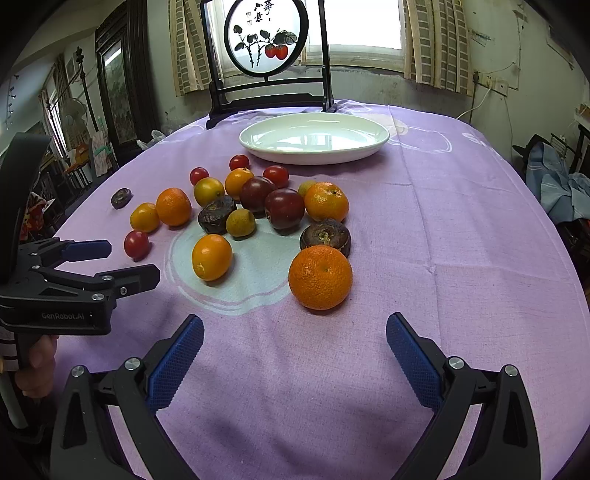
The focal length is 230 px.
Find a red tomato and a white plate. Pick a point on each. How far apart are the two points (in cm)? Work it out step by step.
Red tomato: at (277, 174), depth ≈ 25.8 cm
White plate: at (295, 139), depth ≈ 38.6 cm
Difference in the image plane ≈ 11.9 cm
Depth difference = 38.6 - 25.8 = 12.8 cm
Straight-line distance = √(difference in the image plane² + depth difference²) = √(11.9² + 12.8²) = 17.5 cm
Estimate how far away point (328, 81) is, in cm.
44.8
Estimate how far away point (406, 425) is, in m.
0.092
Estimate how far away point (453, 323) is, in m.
0.132
